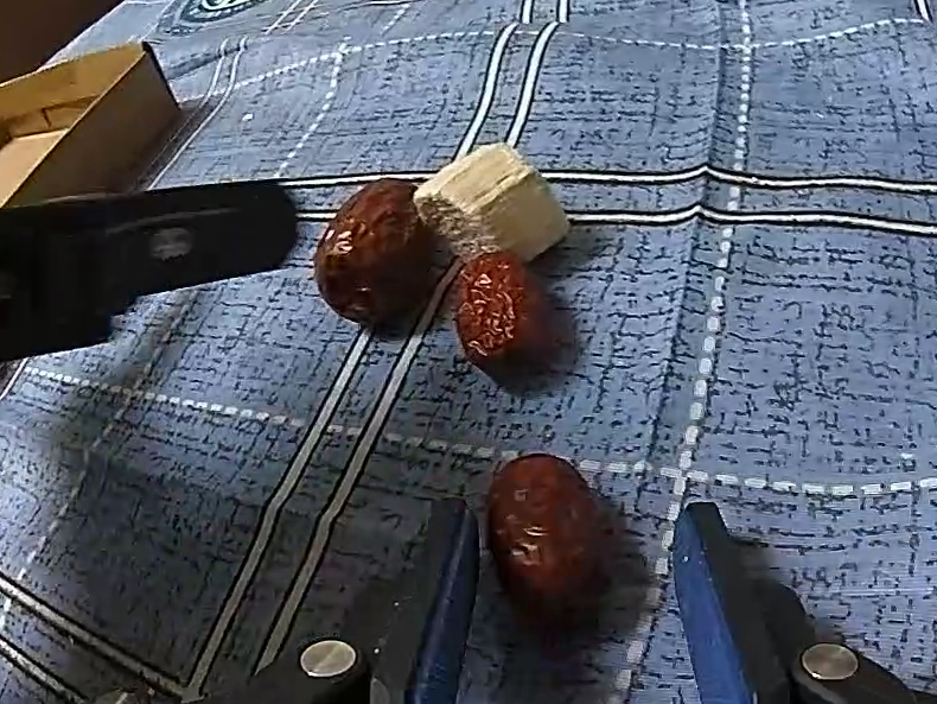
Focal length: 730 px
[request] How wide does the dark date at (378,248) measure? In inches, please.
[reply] 1.2 in
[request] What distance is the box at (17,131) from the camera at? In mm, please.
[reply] 344 mm
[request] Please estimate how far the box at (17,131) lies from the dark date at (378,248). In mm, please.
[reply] 361 mm
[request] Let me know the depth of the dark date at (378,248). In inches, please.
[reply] 6.6 in
